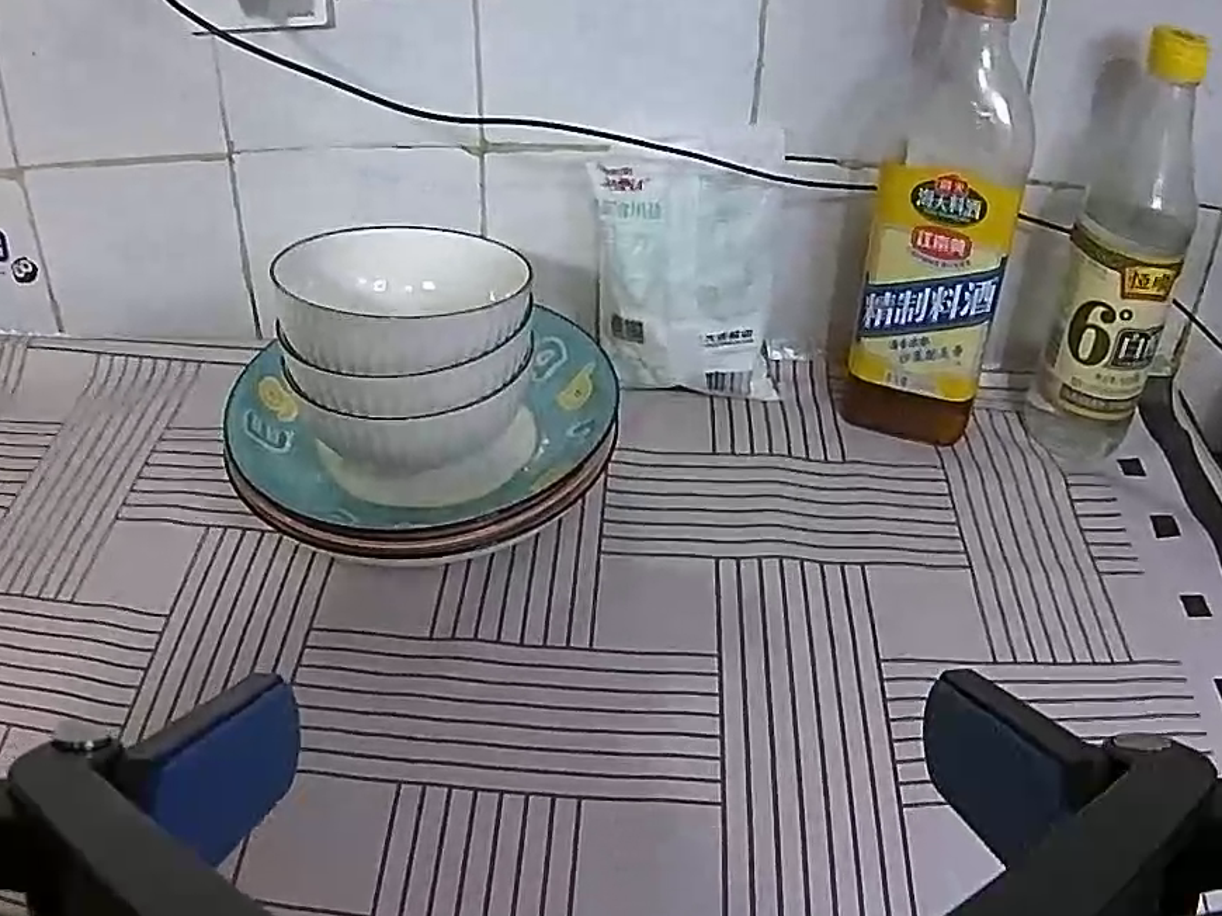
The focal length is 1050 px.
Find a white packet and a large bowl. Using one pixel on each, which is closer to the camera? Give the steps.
White packet: at (688, 273), depth ≈ 54.3 cm
Large bowl: at (399, 323), depth ≈ 42.6 cm
Depths: 42.6 < 54.3
Closer to the camera: large bowl
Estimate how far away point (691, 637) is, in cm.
43.2
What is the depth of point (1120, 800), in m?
0.08
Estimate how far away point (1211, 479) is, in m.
0.54
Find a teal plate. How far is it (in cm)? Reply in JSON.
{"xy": [274, 450], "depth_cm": 49.5}
